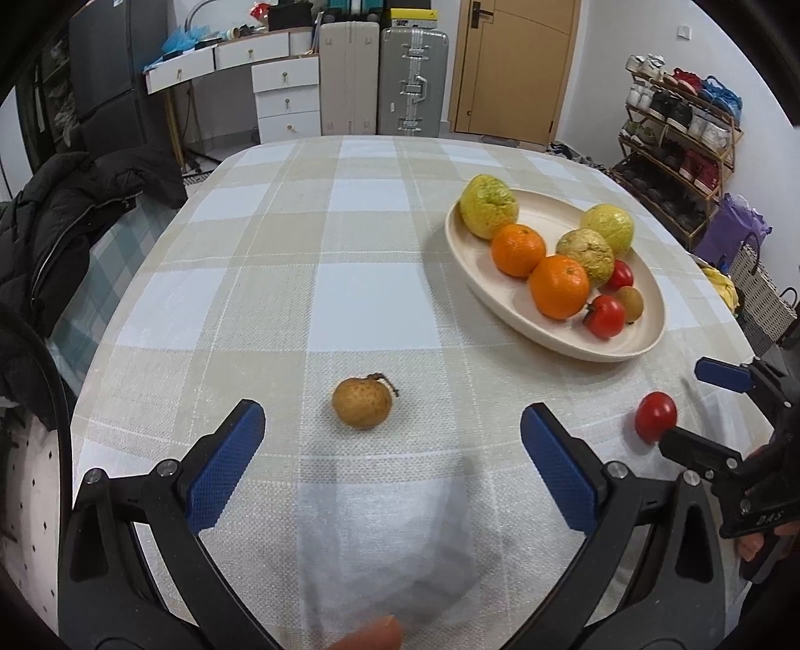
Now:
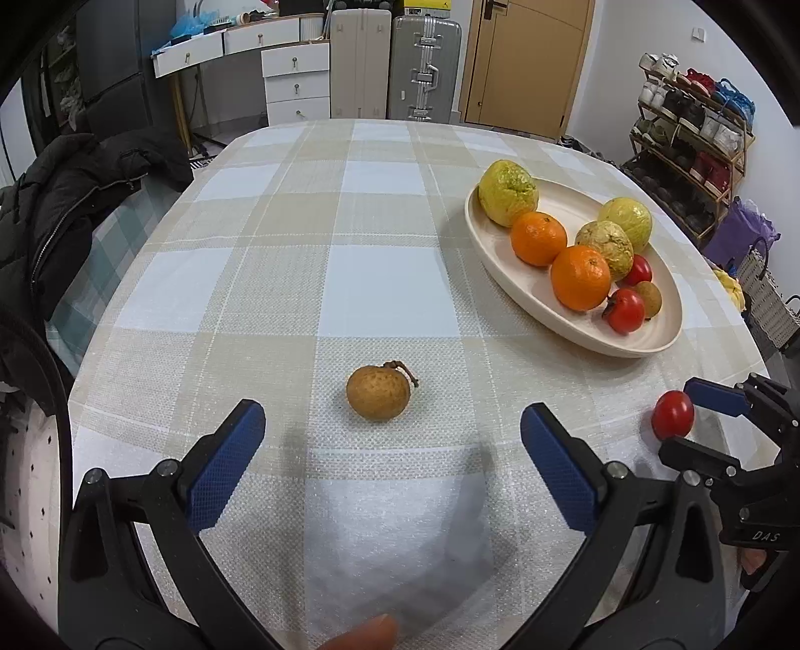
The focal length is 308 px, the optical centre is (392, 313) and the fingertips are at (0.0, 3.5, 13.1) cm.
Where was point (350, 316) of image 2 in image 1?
[337, 331]
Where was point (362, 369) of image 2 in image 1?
[346, 381]
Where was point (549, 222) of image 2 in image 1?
[527, 234]
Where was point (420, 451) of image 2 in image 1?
[403, 456]
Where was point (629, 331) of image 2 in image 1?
[610, 336]
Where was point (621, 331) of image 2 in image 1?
[602, 336]
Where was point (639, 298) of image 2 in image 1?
[619, 303]
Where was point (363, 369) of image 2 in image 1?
[347, 381]
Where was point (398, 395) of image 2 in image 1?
[379, 404]
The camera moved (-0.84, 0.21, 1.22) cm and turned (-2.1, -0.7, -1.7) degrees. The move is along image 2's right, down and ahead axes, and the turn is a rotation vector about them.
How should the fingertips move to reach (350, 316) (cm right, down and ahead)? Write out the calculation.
Match in image 1: (337, 331)
Lens distortion: small
Corrected for the turn = (337, 331) rotated by (2.1, 0.7, 1.7) degrees = (341, 318)
Shift in x = 341 - 350 = -9 px, too small to triangulate
Depth by eye ≈ 19.8 cm
Right of the camera = (x - centre x) × depth / focal length = (350 - 392) × 19.8 / 308 = -2.7 cm
Down from the camera = (y - centre y) × depth / focal length = (316 - 313) × 19.8 / 308 = 0.2 cm
Offset = (right, down, depth) - fingertips = (-2.7, 0.2, 19.8) - (0.0, 3.5, 13.1) = (-2.7, -3.3, 6.7) cm
Between the fingers? no
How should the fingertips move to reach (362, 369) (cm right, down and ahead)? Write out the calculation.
Match in image 1: (346, 381)
Lens distortion: too large to triangulate
Depth by eye ≈ 14.6 cm
Right of the camera = (x - centre x) × depth / focal length = (362 - 392) × 14.6 / 308 = -1.4 cm
Down from the camera = (y - centre y) × depth / focal length = (369 - 313) × 14.6 / 308 = 2.7 cm
Offset = (right, down, depth) - fingertips = (-1.4, 2.7, 14.6) - (0.0, 3.5, 13.1) = (-1.4, -0.8, 1.5) cm
Between the fingers? no
